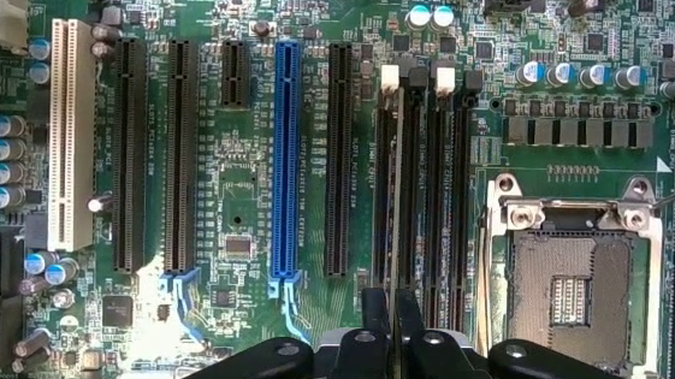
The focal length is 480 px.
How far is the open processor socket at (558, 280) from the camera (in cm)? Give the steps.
Actual size ≈ 7.7 cm
Edge pixels: (478, 278), (661, 283)
Apparent size = √((661 − 478)² + (283 − 278)²) = 183 px
Depth = focal length × actual size ÷ apparent size = 480 × 7.7 ÷ 183 = 20.2 cm
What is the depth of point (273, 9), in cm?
19.0
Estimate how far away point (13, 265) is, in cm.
18.0
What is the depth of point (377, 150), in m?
0.19
